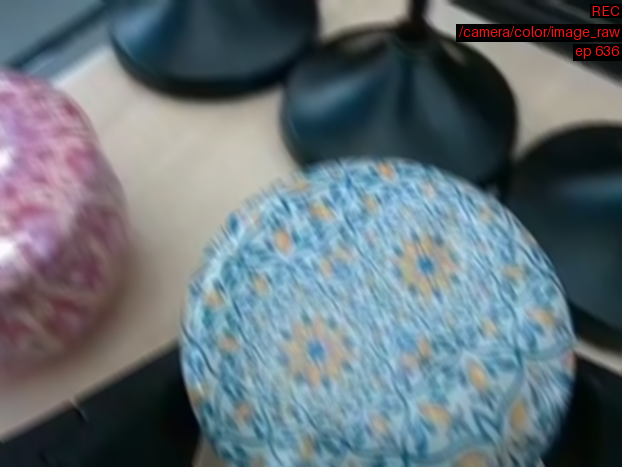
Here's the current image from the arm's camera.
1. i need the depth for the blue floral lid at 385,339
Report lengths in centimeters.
8.5
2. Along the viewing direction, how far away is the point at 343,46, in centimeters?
16.3
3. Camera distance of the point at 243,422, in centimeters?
8.2
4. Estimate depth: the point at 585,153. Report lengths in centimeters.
14.2
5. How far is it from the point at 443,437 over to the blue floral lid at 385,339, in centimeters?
1.7
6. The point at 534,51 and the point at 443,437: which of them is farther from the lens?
point at 534,51
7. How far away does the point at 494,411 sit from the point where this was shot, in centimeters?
8.0
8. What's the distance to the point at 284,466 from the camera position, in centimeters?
8.0
